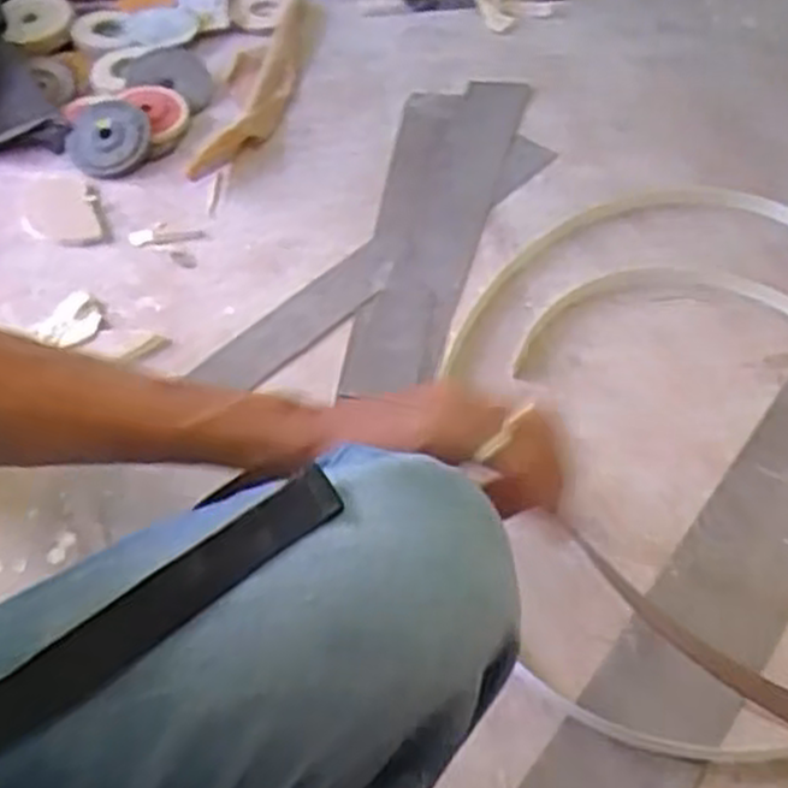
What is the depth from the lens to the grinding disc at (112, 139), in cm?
110.1
